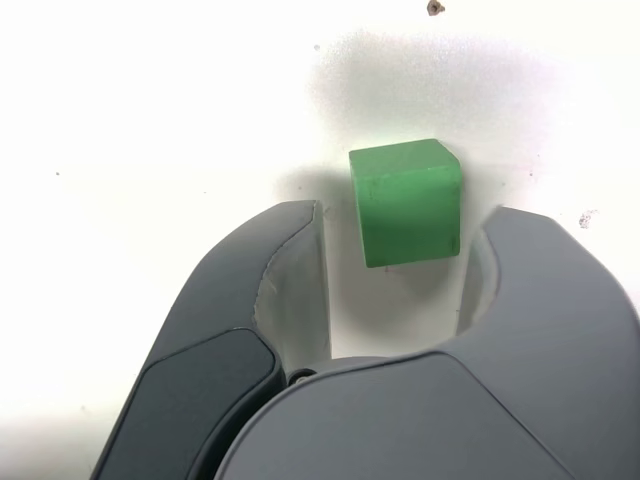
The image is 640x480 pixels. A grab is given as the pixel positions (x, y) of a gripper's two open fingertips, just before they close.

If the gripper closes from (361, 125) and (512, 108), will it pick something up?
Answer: No

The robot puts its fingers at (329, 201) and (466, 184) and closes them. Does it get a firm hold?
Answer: Yes

